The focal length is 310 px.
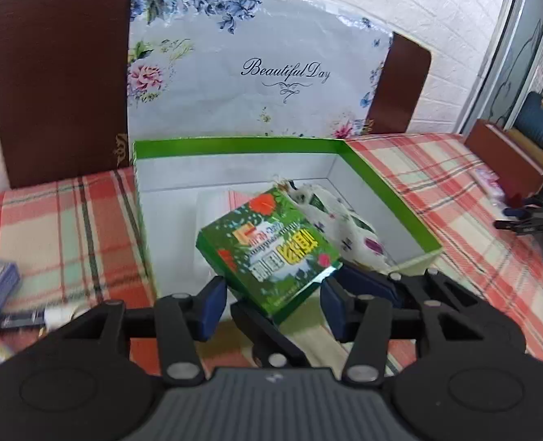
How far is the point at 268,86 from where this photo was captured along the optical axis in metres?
0.393

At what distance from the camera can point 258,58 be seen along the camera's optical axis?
35.5 centimetres

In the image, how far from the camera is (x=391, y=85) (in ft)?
1.808

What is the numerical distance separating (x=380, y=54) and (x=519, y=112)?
1698 millimetres

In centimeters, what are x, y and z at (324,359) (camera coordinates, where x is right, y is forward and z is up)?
(4.2, 22.2, -11.1)

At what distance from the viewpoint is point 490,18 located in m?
0.640

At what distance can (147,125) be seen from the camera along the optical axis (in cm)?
32.9

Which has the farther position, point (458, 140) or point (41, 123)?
point (458, 140)

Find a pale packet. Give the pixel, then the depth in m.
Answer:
[219,202], 0.283 m

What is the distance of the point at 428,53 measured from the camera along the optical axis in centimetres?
55.9

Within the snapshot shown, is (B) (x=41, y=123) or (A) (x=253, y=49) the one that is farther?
(A) (x=253, y=49)

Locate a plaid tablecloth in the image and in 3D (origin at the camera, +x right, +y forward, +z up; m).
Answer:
(484,215), at (0.417, 0.491, 0.008)

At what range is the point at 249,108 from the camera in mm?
402

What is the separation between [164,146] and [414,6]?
0.546 m

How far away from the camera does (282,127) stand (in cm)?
45.9

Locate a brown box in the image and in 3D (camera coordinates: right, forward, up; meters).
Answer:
(509, 162), at (0.682, 0.667, 0.163)

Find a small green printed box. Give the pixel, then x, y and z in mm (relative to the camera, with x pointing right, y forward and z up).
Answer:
(268, 251), at (-1, 144, -15)

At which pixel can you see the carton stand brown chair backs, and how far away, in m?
(60, 72), 0.229 m

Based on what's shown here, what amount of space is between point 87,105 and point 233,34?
188mm

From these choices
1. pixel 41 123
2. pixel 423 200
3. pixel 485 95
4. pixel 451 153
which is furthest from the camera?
pixel 485 95

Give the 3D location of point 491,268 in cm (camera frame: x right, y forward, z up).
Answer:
(33.0, 36.8, -7.4)

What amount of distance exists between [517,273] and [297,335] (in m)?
0.406

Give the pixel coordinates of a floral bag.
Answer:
(260,72)
